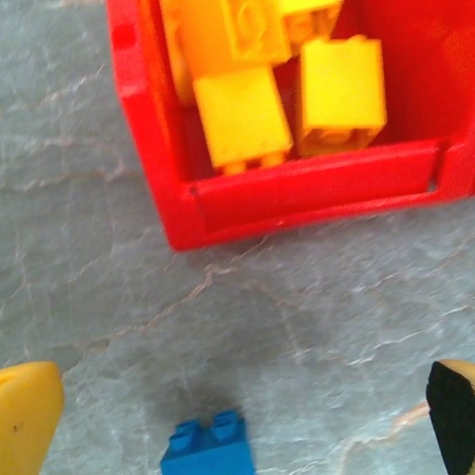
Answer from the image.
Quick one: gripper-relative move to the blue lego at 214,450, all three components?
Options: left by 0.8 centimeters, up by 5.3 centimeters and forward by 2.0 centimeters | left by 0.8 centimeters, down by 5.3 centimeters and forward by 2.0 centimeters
left by 0.8 centimeters, down by 5.3 centimeters and forward by 2.0 centimeters
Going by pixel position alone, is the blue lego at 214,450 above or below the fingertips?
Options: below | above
below
